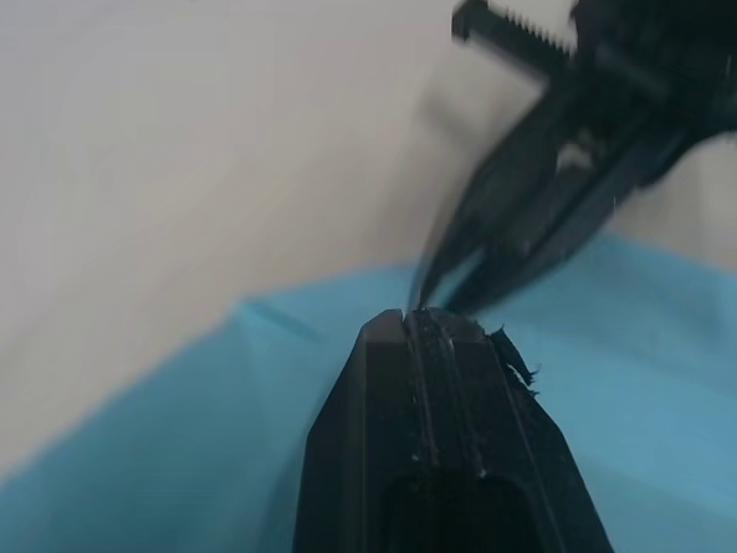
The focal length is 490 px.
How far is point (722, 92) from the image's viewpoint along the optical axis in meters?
0.107

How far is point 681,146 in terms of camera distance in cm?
11.3

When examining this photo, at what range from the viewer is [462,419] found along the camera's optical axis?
0.061m

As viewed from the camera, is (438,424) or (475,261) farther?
(475,261)

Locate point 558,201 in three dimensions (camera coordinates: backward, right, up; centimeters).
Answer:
(-10.9, 4.3, 1.7)

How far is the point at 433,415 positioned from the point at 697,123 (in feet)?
0.327

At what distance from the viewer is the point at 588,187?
0.108 meters

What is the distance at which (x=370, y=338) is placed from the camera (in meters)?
0.077

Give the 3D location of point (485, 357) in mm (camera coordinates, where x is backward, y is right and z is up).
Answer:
(-71, 17, -12)

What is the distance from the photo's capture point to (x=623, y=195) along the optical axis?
0.109 metres

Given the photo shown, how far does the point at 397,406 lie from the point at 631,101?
9.9 centimetres

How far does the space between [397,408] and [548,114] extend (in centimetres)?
9.0

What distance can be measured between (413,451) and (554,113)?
0.314 feet

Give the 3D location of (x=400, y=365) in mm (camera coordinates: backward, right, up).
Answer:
(-68, 4, -12)

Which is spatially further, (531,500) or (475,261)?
(475,261)

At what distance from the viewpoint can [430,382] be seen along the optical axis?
2.56 inches

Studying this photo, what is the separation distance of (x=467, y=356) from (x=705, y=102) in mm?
88

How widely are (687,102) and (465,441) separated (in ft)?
0.326

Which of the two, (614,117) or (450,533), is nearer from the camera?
(450,533)

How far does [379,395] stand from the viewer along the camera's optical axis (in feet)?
0.206

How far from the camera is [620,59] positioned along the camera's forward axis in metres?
0.112
